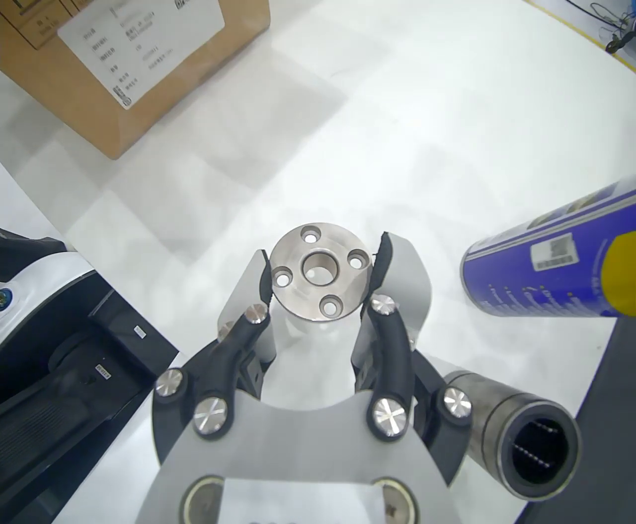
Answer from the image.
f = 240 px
[request] The hollow bore near (538, 448) — depth?
[reply] roughly 11.5 centimeters
[request] Looking at this photo, what's the depth of the spot at (515, 189)?
[reply] roughly 20.6 centimeters
[request] For this image, determine the depth of the spot at (187, 24).
[reply] roughly 19.4 centimeters
[request] Tell me how far into the scene the spot at (499, 121) sits, measured from the camera.
[reply] roughly 22.2 centimeters
[request] depth from camera for the spot at (305, 56)
[reply] roughly 24.9 centimeters
[request] What's the camera's distance to the spot at (535, 143)?
[reply] roughly 21.6 centimeters
